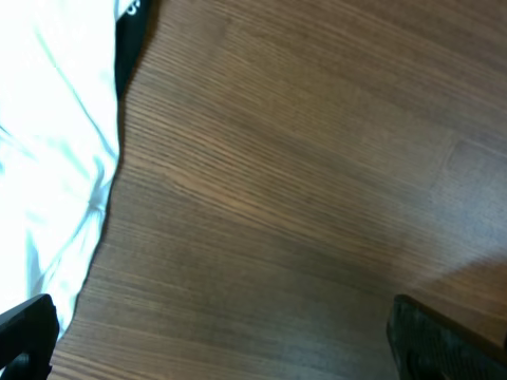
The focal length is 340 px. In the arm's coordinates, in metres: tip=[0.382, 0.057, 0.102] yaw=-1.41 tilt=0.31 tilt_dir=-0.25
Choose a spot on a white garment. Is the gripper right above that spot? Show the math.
White garment: at (3, 144)
Where the gripper would land: (199, 214)
Offset right in the picture ≈ -0.098 m
Offset up in the picture ≈ 0.042 m
Picture right, in the arm's axes = (cos(yaw), sin(yaw)) = (cos(-1.41), sin(-1.41)) = (0.160, -0.987)
Picture up, in the arm's axes = (-sin(yaw), cos(yaw)) = (0.987, 0.160)
Move = offset right × picture right + offset up × picture up = -0.098 × (0.160, -0.987) + 0.042 × (0.987, 0.160) = (0.026, 0.103) m
Goal = tip + move = (0.382, 0.057) + (0.026, 0.103) = (0.408, 0.160) m
Distance to move = √(0.026² + 0.103²) = 0.106 m
Lined up (within 0.02 m)? 0.106 ≥ 0.02, so no
